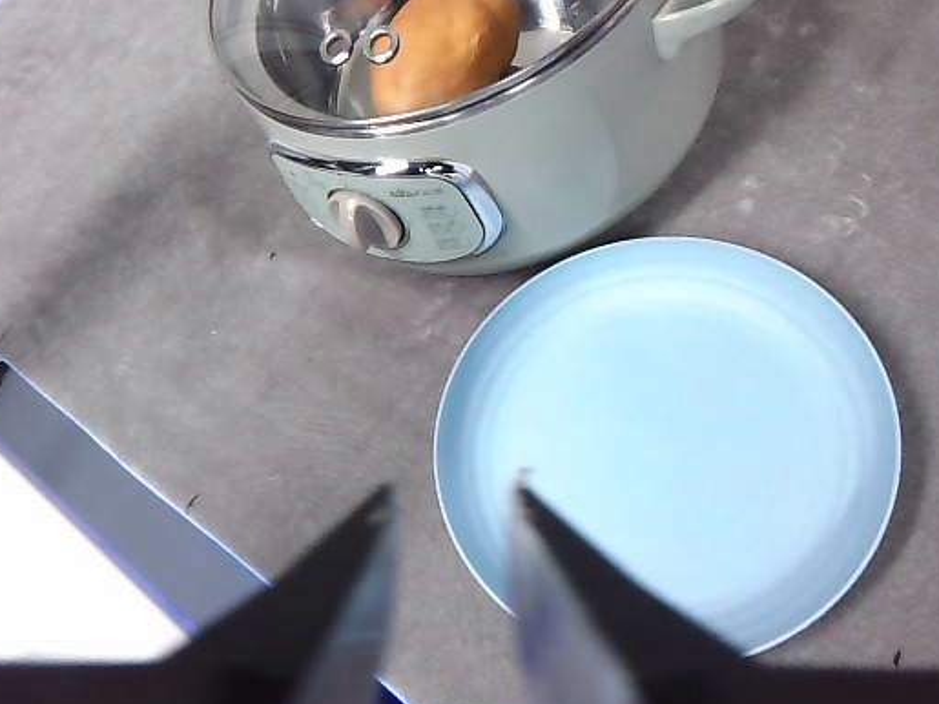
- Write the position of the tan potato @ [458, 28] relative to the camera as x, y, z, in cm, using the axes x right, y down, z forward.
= (0.2, -15.5, 40.2)
